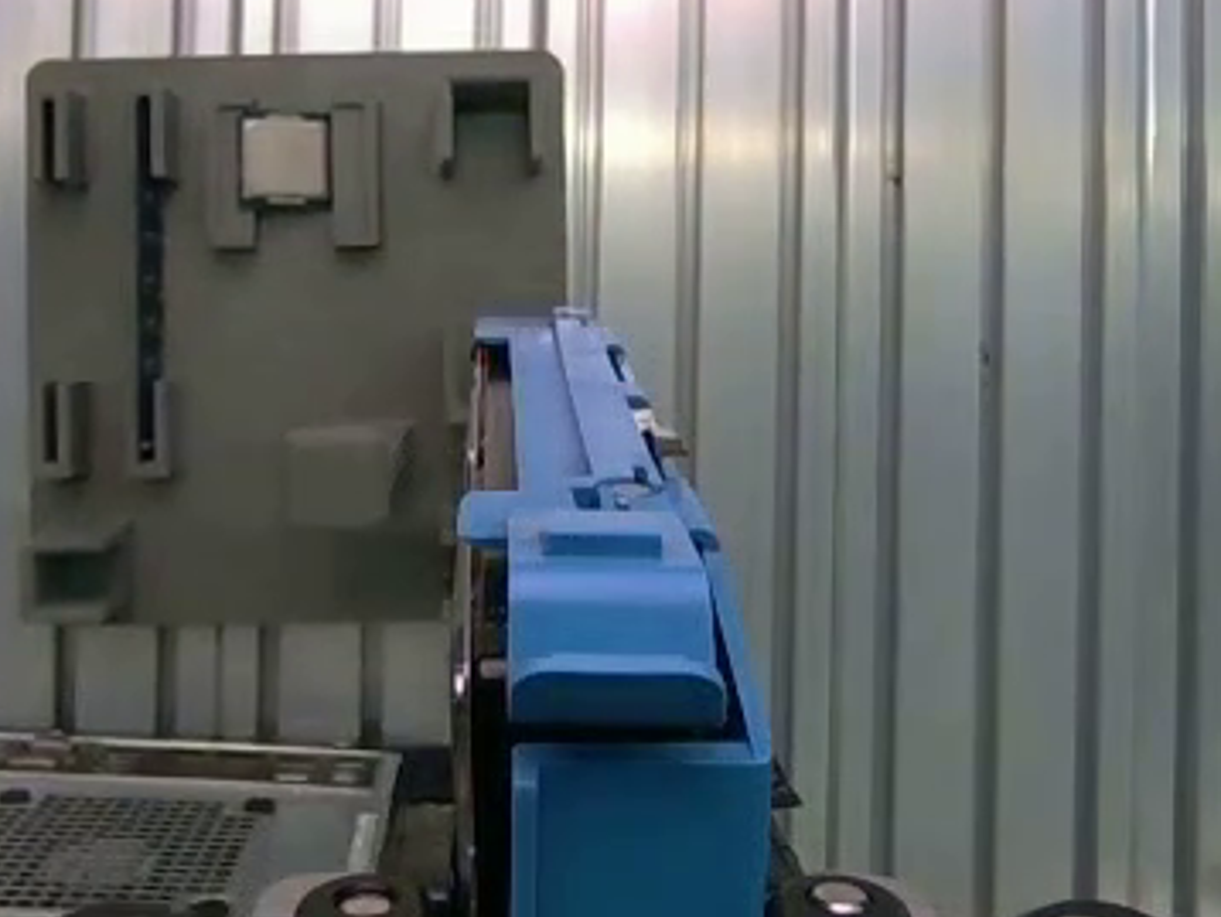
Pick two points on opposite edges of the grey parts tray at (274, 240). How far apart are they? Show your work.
Real size ≈ 21.5 cm
Edges: (295, 59), (295, 618)
Size in the image = 618 − 59 = 559 px
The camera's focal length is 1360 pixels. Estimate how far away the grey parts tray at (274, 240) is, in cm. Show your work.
Distance = focal length × real size / size in the image = 1360 × 21.5 / 559 = 52.3 cm
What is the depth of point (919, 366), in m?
0.530
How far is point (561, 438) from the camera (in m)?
0.154
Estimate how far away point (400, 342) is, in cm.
52.0
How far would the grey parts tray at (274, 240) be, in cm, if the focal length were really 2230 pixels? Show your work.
Distance = focal length × real size / size in the image = 2230 × 21.5 / 559 = 85.8 cm
